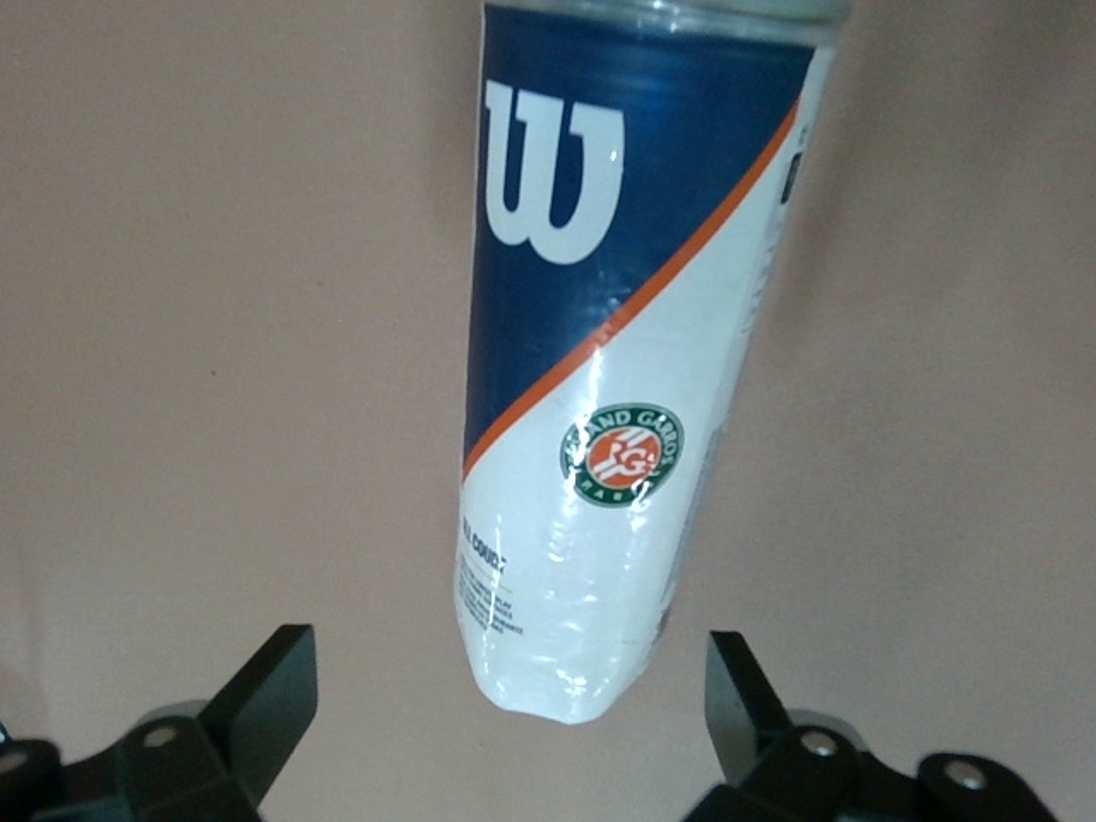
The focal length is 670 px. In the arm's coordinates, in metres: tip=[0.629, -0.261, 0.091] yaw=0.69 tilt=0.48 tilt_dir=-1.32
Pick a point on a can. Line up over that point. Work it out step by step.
Can: pixel (644, 127)
Where the gripper would land: (534, 598)
Error right in the picture: about 0.025 m
Error up in the picture: about 0.122 m
Picture right, in the arm's axes = (cos(yaw), sin(yaw)) = (cos(0.69), sin(0.69)) = (0.771, 0.637)
Picture up, in the arm's axes = (-sin(yaw), cos(yaw)) = (-0.637, 0.771)
Move = error right * picture right + error up * picture up = 0.025 * (0.771, 0.637) + 0.122 * (-0.637, 0.771) = (-0.058, 0.110) m
New position = tip + move = (0.629, -0.261) + (-0.058, 0.110) = (0.571, -0.151) m
Length of the move = sqrt((-0.058)^2 + 0.110^2) = 0.124 m
Already lined up (within 0.02 m)? 0.124 >= 0.02, so no
